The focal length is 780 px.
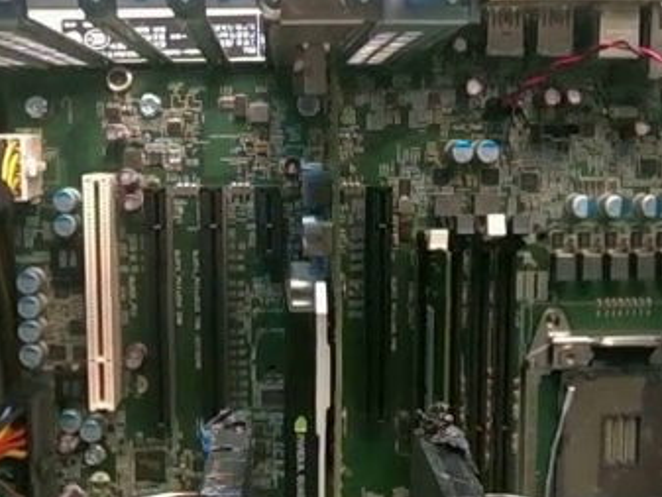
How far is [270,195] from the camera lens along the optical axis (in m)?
0.284

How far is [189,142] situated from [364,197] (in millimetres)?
68

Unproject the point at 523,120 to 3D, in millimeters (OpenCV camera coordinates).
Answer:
(72, -48, 290)

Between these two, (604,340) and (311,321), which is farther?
(604,340)

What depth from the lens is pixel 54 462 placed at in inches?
11.23

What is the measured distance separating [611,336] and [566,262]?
3.5 centimetres

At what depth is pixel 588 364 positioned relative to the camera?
0.303 metres

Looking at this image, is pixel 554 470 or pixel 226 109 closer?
pixel 226 109

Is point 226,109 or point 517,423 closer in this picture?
point 226,109

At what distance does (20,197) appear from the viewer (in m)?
0.258

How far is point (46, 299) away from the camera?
0.934ft

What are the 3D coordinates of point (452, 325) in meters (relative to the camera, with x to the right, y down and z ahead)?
(0.046, 0.028, 0.295)

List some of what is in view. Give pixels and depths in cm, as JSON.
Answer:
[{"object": "motherboard", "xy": [635, 175], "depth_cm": 29.7}]

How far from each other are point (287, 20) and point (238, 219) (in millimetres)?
122

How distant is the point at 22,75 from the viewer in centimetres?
27.5

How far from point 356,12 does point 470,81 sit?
0.361 ft

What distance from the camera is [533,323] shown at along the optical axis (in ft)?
0.988

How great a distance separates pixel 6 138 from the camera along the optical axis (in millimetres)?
256
